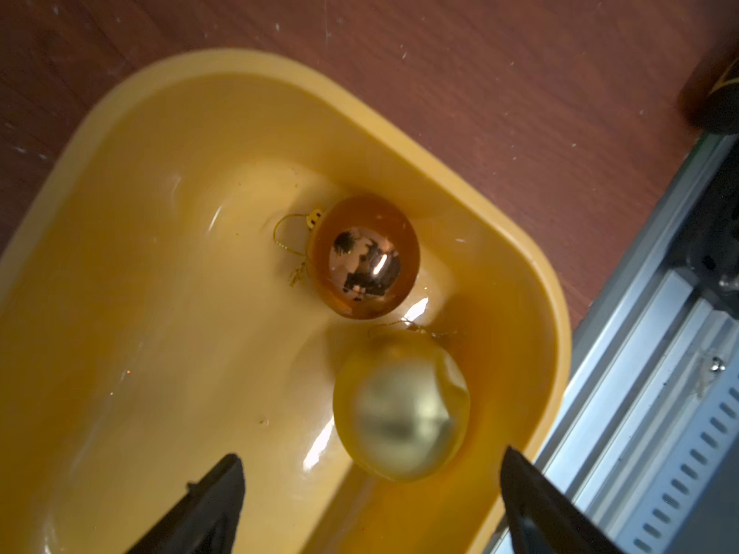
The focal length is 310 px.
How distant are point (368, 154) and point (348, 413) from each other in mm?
92

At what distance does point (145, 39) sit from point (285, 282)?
0.114m

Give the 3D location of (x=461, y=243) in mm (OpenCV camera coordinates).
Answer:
(36, -12, 122)

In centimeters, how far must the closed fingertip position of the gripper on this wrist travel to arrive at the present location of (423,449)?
3.0

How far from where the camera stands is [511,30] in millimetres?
165

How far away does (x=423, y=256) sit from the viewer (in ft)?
0.521

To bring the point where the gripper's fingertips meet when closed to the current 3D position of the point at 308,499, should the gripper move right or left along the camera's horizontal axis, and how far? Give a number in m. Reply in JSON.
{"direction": "left", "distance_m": 0.033}

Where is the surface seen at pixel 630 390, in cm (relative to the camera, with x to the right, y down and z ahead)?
(16.8, 6.9, 19.5)

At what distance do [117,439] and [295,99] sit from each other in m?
0.164

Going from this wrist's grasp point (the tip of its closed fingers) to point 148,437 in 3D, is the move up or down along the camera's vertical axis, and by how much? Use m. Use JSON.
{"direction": "down", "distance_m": 0.019}

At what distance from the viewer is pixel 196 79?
3.34 inches

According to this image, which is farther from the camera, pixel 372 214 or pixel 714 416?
pixel 714 416

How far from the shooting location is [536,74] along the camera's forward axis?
169 millimetres

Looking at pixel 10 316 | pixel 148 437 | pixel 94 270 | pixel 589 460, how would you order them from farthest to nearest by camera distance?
pixel 589 460 > pixel 148 437 > pixel 94 270 > pixel 10 316

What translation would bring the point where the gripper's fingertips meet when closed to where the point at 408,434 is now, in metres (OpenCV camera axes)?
(0.013, 0.002, 0.021)

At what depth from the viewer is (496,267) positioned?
0.386 feet

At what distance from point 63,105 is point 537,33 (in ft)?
0.746

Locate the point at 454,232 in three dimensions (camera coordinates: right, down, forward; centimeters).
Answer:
(3.2, -1.5, 11.7)

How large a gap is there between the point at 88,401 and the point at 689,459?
0.351 m

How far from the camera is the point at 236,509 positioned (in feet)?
0.266

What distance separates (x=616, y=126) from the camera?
0.179 meters

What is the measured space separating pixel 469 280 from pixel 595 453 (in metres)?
0.150

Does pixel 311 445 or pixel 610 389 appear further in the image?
pixel 610 389

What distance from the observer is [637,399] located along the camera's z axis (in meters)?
0.197

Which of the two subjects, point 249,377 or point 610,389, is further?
point 610,389

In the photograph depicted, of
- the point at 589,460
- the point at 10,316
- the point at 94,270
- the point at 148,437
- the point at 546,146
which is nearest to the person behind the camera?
the point at 10,316

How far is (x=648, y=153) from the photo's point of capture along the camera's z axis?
18.4 cm
